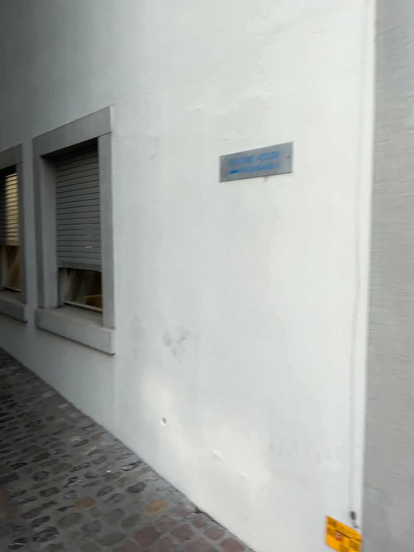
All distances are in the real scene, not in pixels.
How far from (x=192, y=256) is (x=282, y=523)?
1178 millimetres

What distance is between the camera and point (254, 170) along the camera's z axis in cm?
181

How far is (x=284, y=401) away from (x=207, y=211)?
0.87m

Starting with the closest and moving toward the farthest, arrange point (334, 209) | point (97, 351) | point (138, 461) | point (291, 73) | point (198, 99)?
1. point (334, 209)
2. point (291, 73)
3. point (198, 99)
4. point (138, 461)
5. point (97, 351)

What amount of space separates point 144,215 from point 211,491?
140 cm

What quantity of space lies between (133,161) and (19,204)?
67.9 inches

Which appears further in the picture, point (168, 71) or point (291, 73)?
point (168, 71)

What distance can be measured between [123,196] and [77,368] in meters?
1.29

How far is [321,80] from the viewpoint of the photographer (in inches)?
61.1

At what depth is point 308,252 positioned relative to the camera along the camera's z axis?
1.64 meters

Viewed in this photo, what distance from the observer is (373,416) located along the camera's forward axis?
1465 mm

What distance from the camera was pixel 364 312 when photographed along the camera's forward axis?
1.47 meters

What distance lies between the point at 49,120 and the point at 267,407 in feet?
8.42

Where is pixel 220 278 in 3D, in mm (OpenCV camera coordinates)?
(53, 17, 2006)

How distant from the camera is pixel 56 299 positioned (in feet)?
11.8

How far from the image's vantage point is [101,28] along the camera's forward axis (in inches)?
105

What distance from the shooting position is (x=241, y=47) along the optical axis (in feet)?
6.00

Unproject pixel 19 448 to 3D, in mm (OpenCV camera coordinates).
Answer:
(-1092, 1009, 2658)

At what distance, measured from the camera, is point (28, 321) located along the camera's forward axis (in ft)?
12.6

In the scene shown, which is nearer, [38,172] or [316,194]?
[316,194]

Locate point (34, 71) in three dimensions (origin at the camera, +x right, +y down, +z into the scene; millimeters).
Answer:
(-1309, -1534, 3463)

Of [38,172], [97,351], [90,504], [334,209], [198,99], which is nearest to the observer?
[334,209]

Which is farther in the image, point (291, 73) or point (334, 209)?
point (291, 73)
